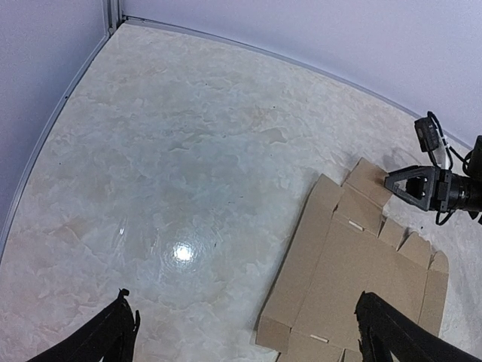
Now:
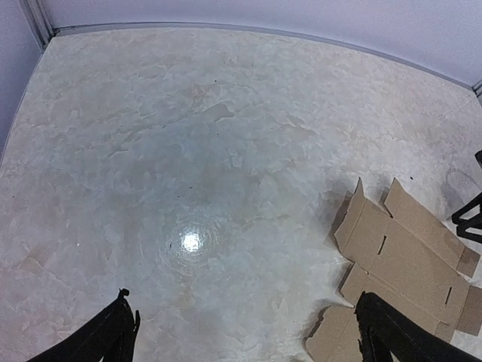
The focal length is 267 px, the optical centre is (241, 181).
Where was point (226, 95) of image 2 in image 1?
[281, 122]
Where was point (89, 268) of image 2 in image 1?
[130, 250]
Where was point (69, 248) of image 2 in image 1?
[113, 227]
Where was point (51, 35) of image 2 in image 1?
[120, 20]
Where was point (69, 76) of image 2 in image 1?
[137, 65]
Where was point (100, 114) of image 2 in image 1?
[165, 109]
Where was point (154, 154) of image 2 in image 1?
[212, 160]
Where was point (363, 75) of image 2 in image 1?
[395, 129]
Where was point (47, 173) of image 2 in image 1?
[102, 151]
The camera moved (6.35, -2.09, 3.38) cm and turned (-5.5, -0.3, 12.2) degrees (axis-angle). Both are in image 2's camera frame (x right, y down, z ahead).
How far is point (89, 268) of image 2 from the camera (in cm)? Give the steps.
In image 1: (130, 250)
Lens distortion: too large to triangulate
Estimated depth ≈ 26.2 cm
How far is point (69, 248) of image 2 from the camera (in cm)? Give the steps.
In image 1: (113, 227)
Lens distortion: too large to triangulate
Estimated depth ≈ 26.4 cm
